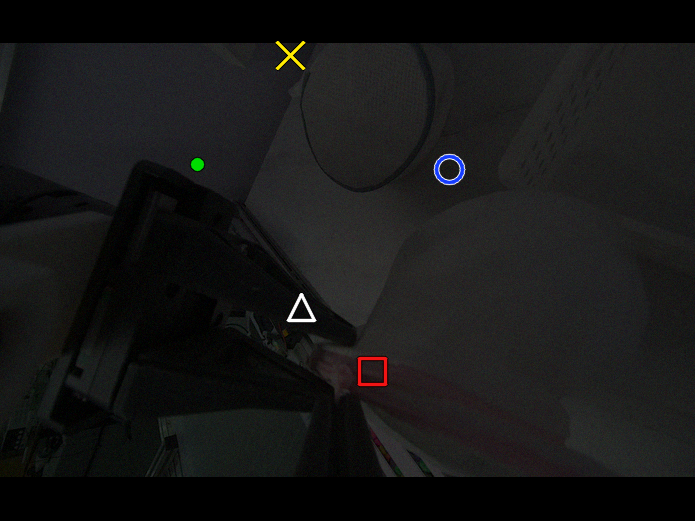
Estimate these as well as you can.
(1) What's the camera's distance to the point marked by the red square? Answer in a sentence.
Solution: In this image, the depth of the point marked by the red square is roughly 98 millimetres.
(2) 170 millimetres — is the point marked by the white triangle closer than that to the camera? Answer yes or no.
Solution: Yes
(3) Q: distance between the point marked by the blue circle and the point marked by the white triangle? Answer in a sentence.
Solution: The point marked by the white triangle lies at a distance from the point marked by the blue circle of about 290 millimetres.
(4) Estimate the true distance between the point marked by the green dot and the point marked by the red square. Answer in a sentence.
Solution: A string stretched from the point marked by the green dot to the point marked by the red square would measure 637 millimetres.
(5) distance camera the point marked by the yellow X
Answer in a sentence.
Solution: In camera coordinates, the point marked by the yellow X has a depth of 581 millimetres.
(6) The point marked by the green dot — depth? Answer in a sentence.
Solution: The depth of the point marked by the green dot is 581 millimetres.
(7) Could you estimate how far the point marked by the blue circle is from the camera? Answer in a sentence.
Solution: The picture puts the point marked by the blue circle at a depth of 332 millimetres.
